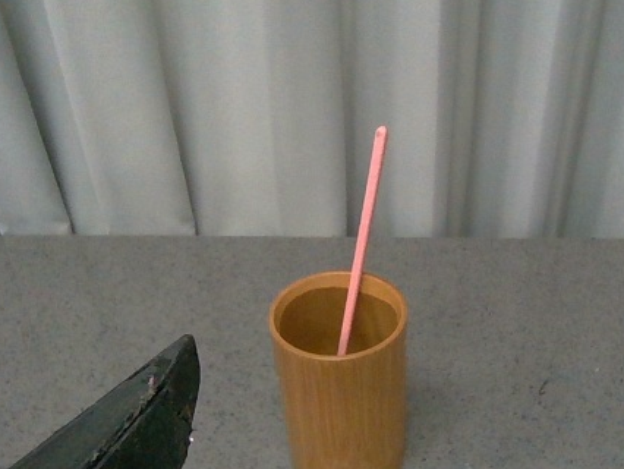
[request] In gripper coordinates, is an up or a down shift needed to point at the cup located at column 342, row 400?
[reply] Down.
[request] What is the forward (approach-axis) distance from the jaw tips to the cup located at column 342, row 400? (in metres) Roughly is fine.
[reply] 0.16 metres.
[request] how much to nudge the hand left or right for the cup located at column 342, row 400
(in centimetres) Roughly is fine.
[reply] Left 3 centimetres.
